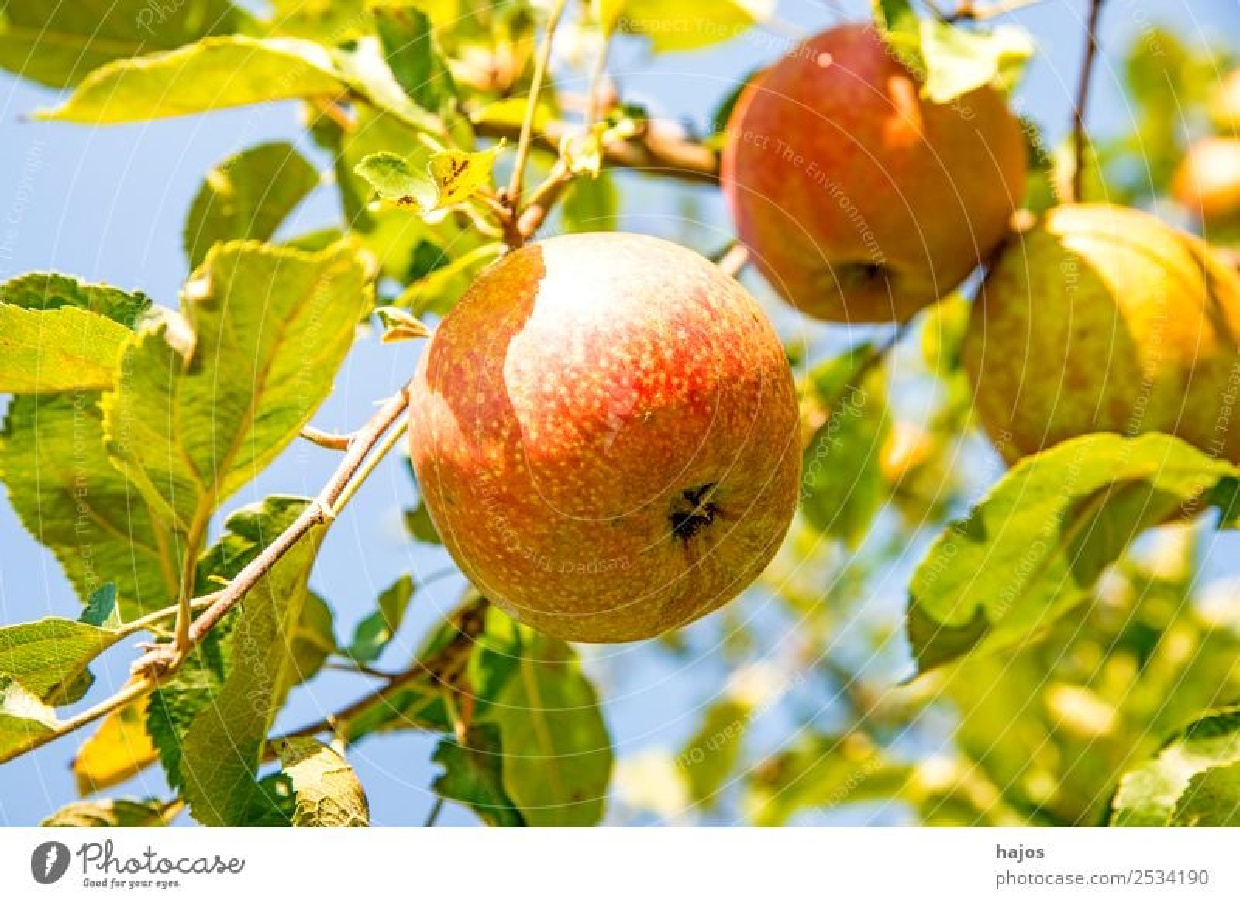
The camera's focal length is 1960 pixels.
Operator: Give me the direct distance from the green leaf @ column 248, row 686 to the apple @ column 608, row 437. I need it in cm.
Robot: Somewhere around 8.5 centimeters.
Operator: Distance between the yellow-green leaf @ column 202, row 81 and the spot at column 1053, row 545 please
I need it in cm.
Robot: Roughly 20.4 centimeters in a straight line.
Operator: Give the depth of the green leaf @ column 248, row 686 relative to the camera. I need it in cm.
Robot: Around 36.0 centimeters.
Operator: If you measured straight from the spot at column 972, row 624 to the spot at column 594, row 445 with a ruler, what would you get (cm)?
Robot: approx 11.5 centimeters
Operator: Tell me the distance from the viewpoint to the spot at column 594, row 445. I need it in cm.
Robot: It's 33.3 centimeters away.
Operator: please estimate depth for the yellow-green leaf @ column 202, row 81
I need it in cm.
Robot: About 40.7 centimeters.
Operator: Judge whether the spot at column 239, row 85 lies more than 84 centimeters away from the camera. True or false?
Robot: false
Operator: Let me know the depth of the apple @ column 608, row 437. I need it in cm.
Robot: Depth: 33.3 centimeters.
